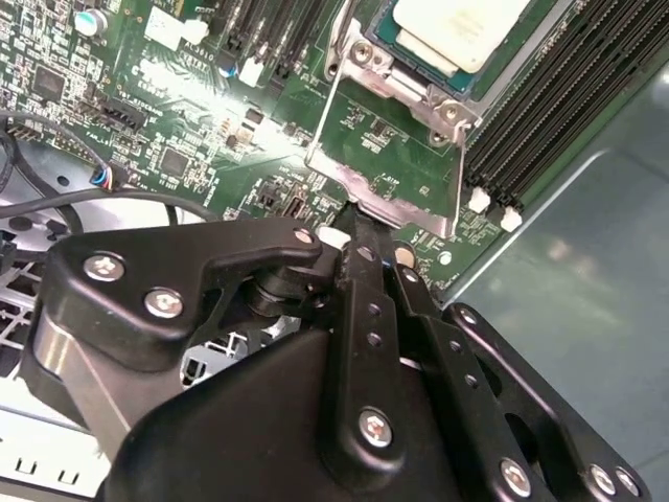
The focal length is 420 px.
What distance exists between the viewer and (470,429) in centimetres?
7.1

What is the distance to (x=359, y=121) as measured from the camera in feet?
0.610

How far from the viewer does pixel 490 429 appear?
0.073 m

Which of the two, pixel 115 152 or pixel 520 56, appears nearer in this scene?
pixel 520 56

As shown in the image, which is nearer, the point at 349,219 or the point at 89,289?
the point at 89,289

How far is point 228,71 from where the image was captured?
0.540 feet

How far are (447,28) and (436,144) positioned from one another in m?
0.050

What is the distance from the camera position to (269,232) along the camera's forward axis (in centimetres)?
10.7

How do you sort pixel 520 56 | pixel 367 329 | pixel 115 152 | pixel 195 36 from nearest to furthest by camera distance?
pixel 367 329 < pixel 195 36 < pixel 520 56 < pixel 115 152

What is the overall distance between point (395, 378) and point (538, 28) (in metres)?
0.159

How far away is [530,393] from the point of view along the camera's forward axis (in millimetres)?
97

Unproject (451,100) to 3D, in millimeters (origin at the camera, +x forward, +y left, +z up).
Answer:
(175, -50, 63)

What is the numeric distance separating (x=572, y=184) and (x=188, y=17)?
0.585 ft

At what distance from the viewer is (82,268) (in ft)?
0.220

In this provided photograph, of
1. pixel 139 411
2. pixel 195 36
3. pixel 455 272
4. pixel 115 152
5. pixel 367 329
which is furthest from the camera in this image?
pixel 455 272

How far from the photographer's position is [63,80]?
174 millimetres

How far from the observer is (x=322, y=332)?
8.7cm

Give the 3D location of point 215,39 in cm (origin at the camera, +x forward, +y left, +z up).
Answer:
(16.3, 4.6, 8.3)

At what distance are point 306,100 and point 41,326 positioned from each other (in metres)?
0.141

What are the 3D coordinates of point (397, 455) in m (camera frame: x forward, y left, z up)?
(0.060, -0.010, -0.030)

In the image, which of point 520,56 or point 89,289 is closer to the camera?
point 89,289

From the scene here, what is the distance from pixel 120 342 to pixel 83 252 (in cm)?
1.8

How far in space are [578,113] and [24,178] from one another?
0.254 metres
